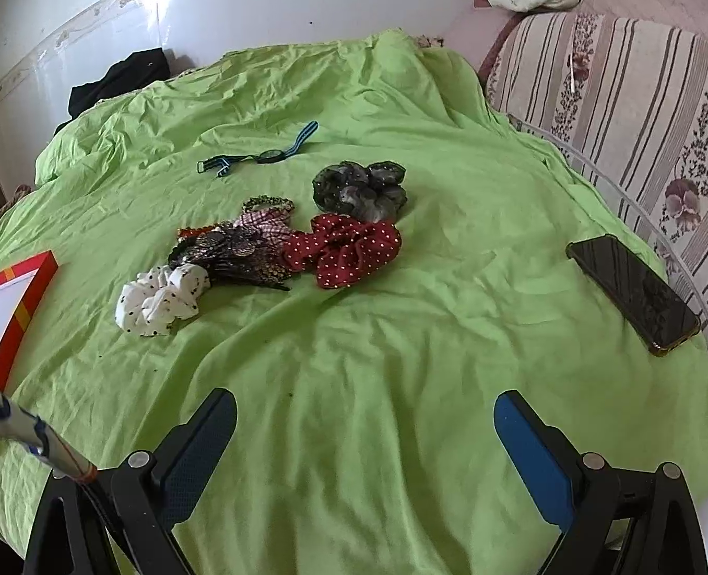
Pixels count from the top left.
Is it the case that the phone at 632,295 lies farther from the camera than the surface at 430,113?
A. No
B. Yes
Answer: A. No
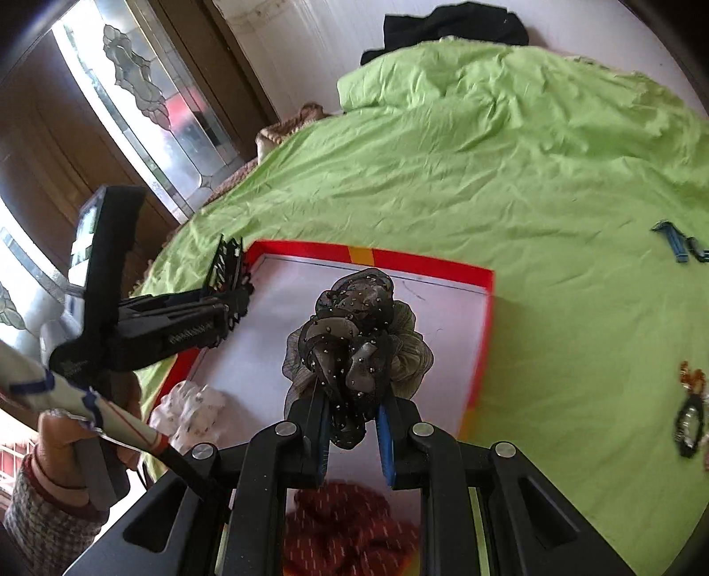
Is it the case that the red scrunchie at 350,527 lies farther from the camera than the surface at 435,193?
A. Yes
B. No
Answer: B. No
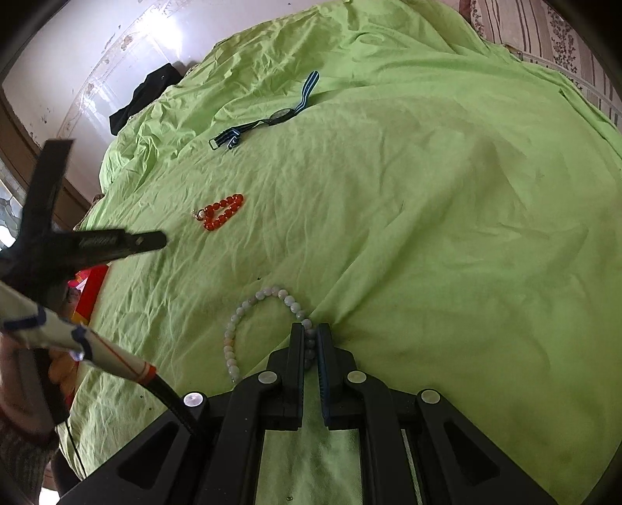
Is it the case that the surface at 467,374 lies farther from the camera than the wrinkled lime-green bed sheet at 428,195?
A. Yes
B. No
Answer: B. No
